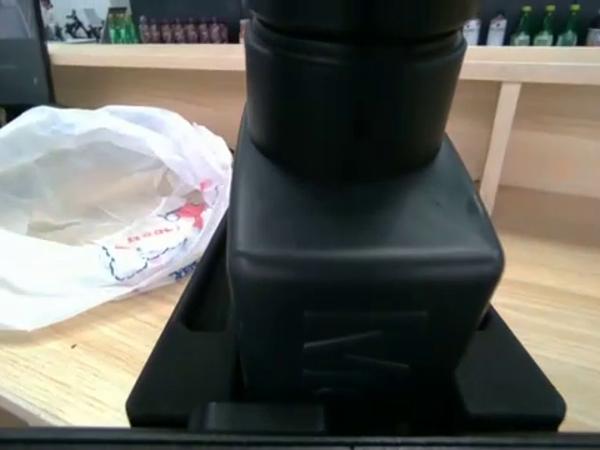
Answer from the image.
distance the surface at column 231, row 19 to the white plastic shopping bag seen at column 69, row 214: 2005 mm
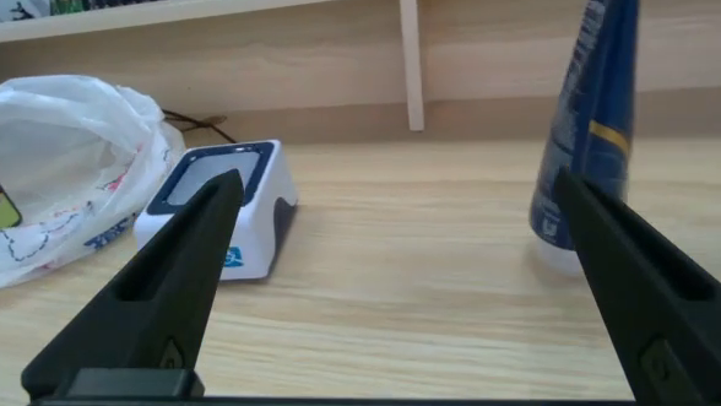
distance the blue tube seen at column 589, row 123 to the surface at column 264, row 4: 402 mm
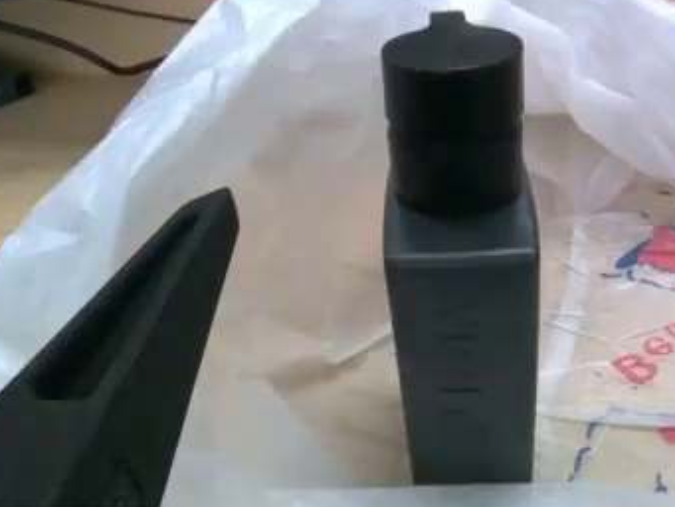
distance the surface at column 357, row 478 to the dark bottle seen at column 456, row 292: 104 mm
